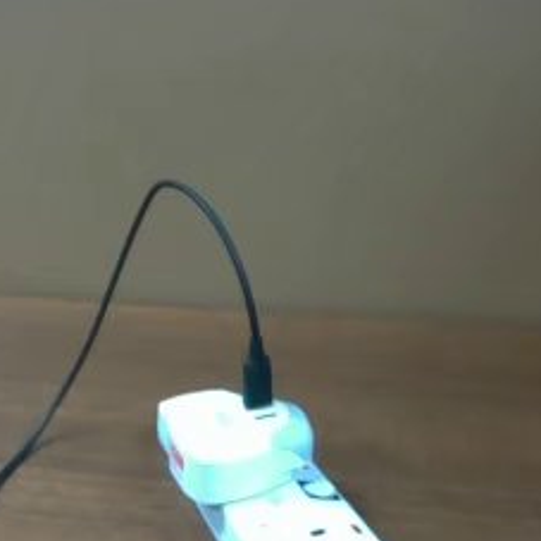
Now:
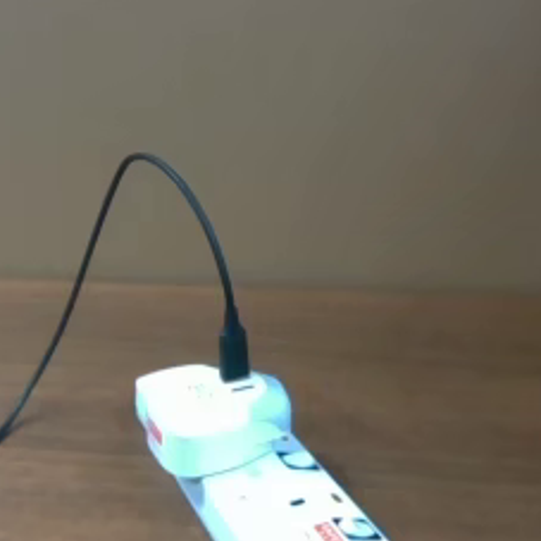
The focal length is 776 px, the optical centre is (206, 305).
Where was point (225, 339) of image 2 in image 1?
[249, 367]
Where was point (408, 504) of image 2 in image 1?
[429, 537]
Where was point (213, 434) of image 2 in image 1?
[234, 461]
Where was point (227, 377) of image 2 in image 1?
[250, 405]
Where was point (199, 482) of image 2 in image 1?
[219, 509]
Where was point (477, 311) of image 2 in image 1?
[499, 342]
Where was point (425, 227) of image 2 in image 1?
[448, 257]
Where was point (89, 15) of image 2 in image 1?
[120, 41]
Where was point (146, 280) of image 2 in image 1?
[168, 302]
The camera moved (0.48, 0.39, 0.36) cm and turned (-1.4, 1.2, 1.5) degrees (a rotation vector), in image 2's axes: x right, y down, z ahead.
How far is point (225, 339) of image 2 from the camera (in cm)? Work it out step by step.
Same point in image 1: (249, 367)
Lens distortion: small
Corrected for the turn = (249, 367) rotated by (1.4, -1.2, -1.5) degrees = (234, 347)
Disparity in x = 234 - 225 = 9 px, too small to triangulate
Estimated depth ~ 38.5 cm
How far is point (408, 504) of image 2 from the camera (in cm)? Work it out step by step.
Same point in image 1: (429, 537)
Lens distortion: small
Corrected for the turn = (429, 537) rotated by (1.4, -1.2, -1.5) degrees = (416, 510)
Disparity in x = 416 - 408 = 8 px, too small to triangulate
Estimated depth ~ 39.6 cm
